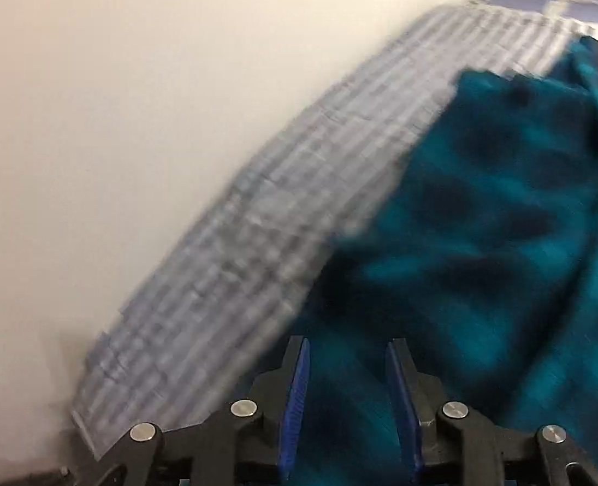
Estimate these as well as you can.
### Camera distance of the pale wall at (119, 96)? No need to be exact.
Around 11 inches.

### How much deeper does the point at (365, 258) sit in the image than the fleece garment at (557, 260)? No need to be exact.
Around 3 inches.

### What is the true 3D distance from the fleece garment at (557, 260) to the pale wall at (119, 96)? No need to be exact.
Around 15 inches.

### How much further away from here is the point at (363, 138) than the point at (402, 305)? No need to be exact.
Around 4 inches.

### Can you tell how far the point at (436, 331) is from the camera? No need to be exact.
Around 6 inches.

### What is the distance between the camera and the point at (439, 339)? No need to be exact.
Around 6 inches.

